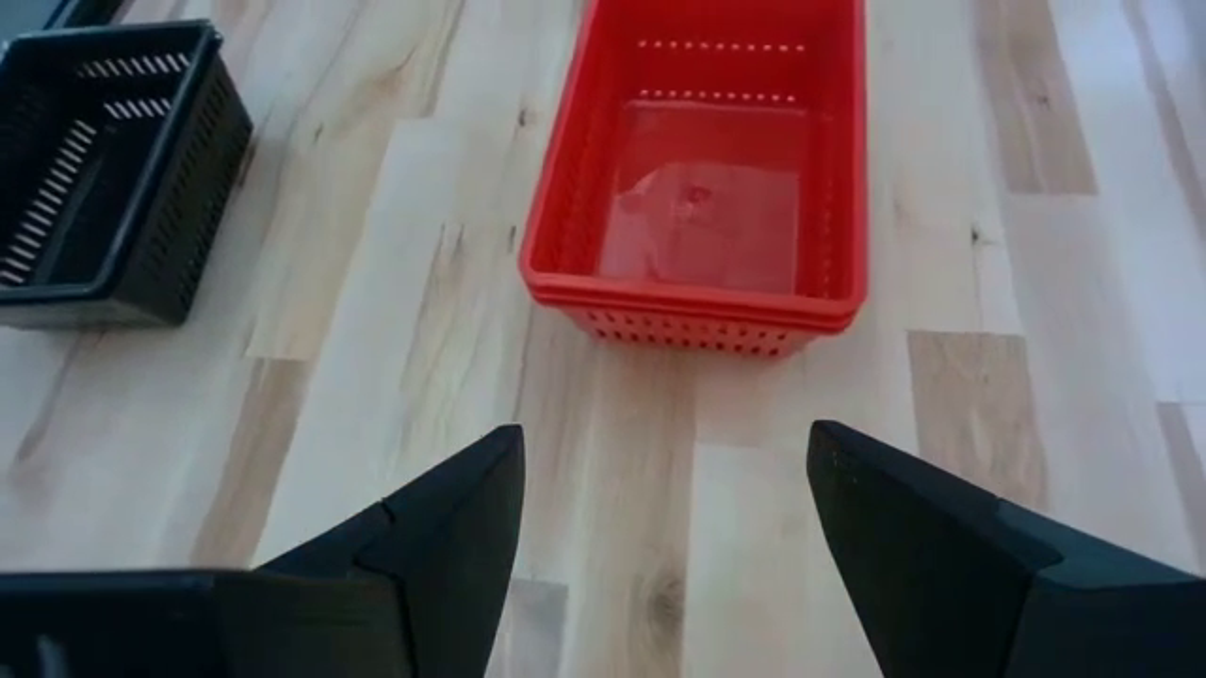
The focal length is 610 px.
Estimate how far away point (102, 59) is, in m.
0.31
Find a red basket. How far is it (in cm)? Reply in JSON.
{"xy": [698, 236], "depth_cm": 28.5}
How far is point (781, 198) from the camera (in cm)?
28.7
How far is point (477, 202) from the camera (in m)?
0.32
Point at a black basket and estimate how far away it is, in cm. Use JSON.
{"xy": [123, 113], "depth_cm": 34.0}
